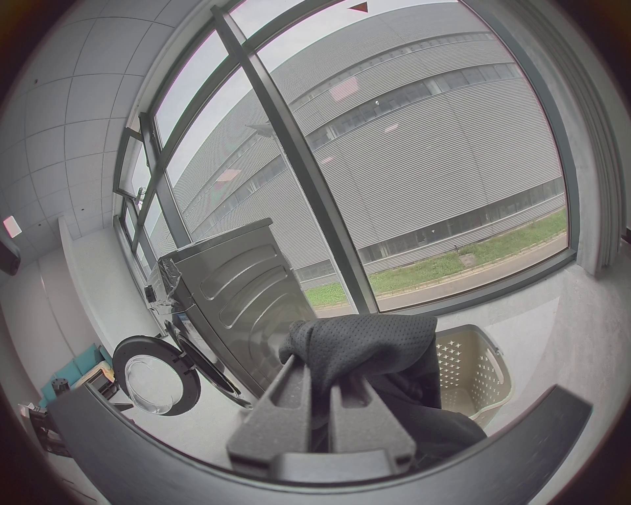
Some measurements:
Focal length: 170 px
Does the gap between the lens and the point at (228, 227) exceed 500 millimetres? (yes/no)
yes
For the point at (260, 137) and the point at (176, 199), which is farther from the camera?
the point at (176, 199)
Give me the range from the camera to the point at (411, 105). Roughly is fine.
approx. 589 millimetres
From the camera, how far is the point at (250, 197)? Roughly is fine.
approx. 1063 millimetres
